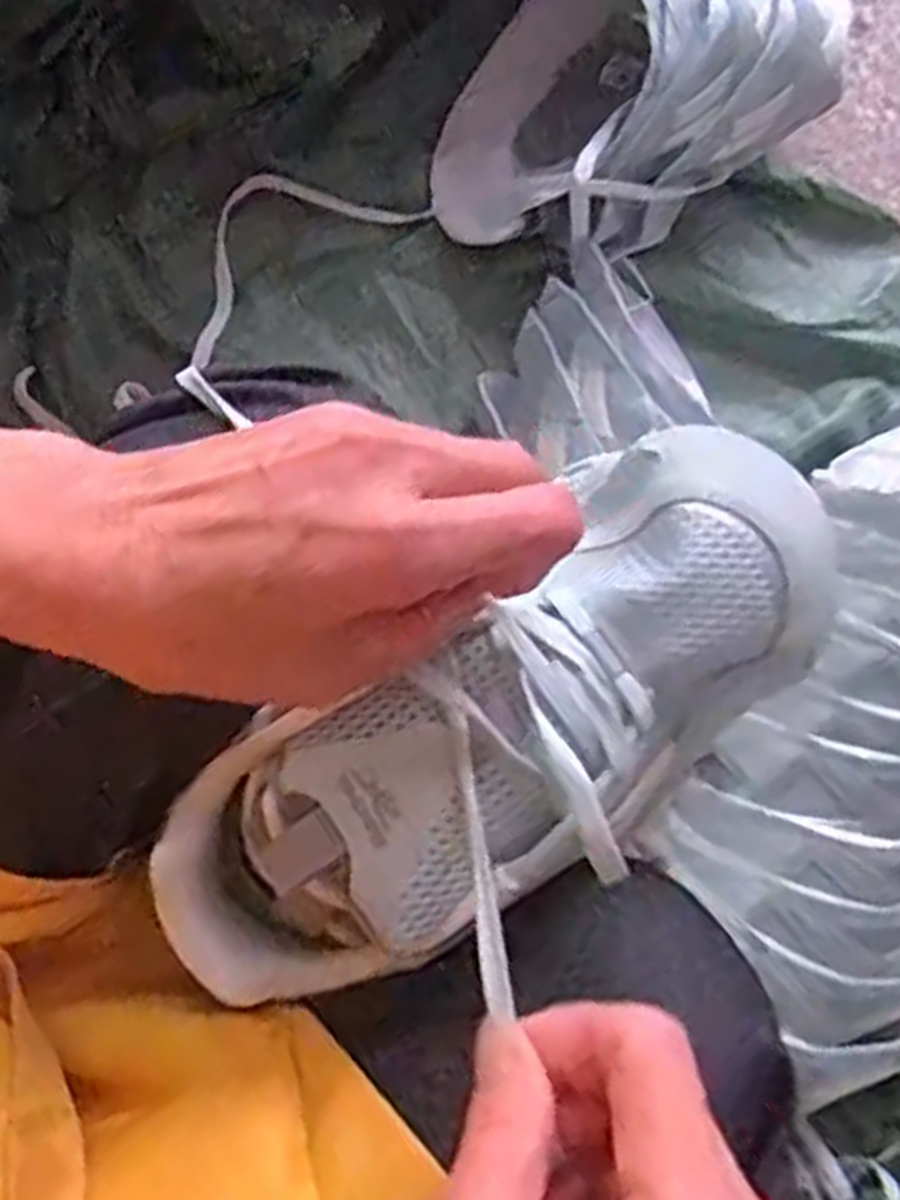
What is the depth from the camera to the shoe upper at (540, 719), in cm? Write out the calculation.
Edge pixels: (197, 980), (805, 480)
Physical size parallel to the image plane ≈ 24.3 cm
Apparent size = sqrt((805 - 197)^2 + (980 - 480)^2) = 787 px
Focal length ≈ 1120 px
Distance from the camera = focal length * physical size / apparent size = 1120 * 24.3 / 787 = 34.6 cm
